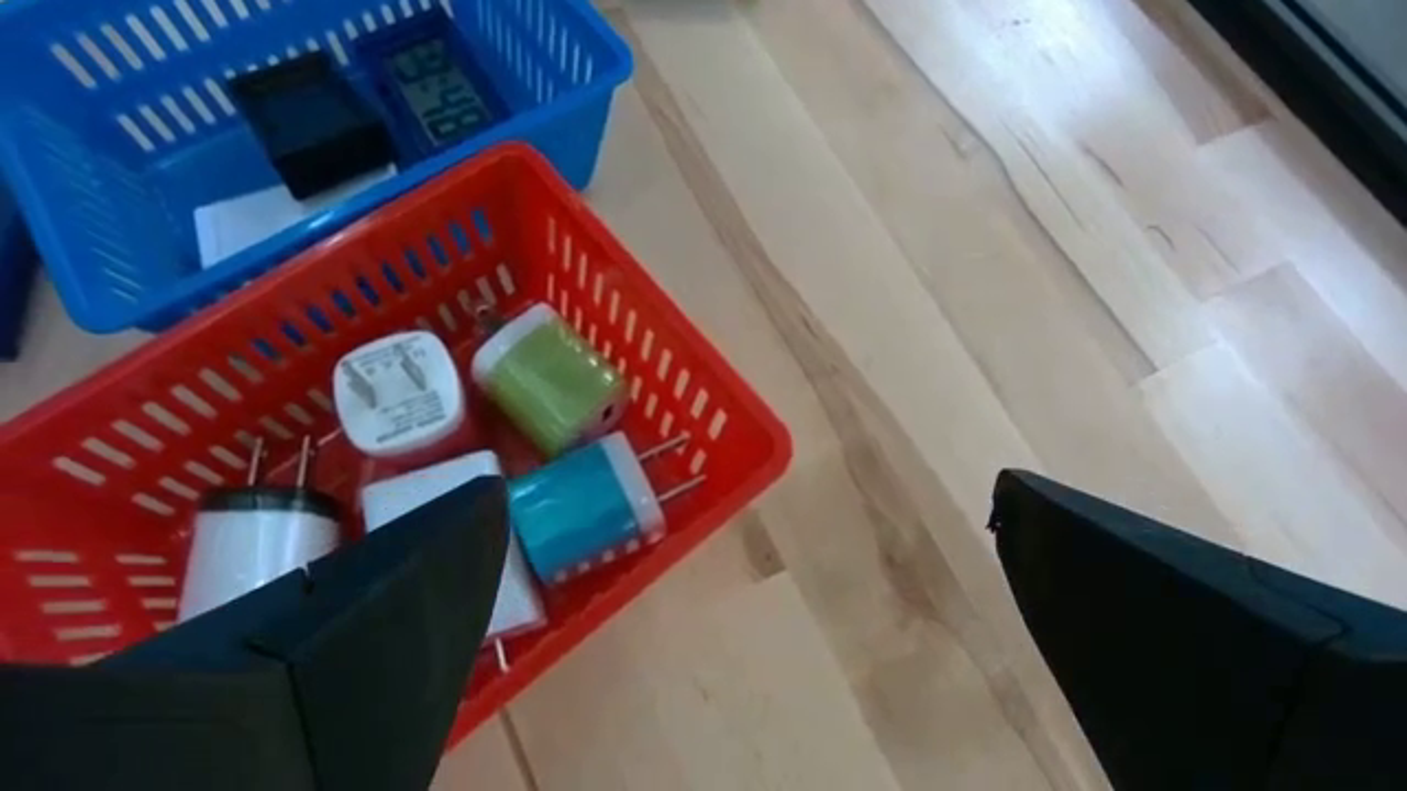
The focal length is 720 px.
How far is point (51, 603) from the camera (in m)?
0.152
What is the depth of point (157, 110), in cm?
22.9
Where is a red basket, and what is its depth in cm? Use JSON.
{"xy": [115, 451], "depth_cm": 17.0}
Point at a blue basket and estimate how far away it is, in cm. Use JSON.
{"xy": [128, 146], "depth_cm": 22.9}
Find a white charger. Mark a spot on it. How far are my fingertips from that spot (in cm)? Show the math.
Where the fingertips would meet: at (771, 517), depth ≈ 10.9 cm
White charger: at (399, 385), depth ≈ 18.2 cm
Ahead = object depth - fingertip depth = 18.2 - 10.9 = 7.3 cm
Right of the fingertips ≈ -8.8 cm
Down from the fingertips ≈ -2.1 cm
Distance = √(ahead² + right² + down²) = √(7.3² + (-8.8)² + (-2.1)²) = 11.6 cm
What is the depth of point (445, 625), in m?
0.084
